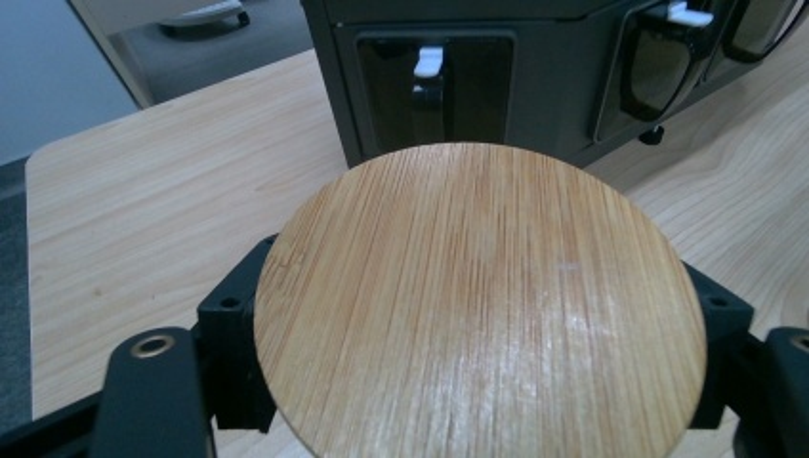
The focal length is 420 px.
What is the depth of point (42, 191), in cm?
34.4
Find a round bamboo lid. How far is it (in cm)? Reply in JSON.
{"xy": [479, 317], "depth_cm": 6.6}
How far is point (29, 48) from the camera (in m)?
1.141
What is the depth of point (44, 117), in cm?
124.7
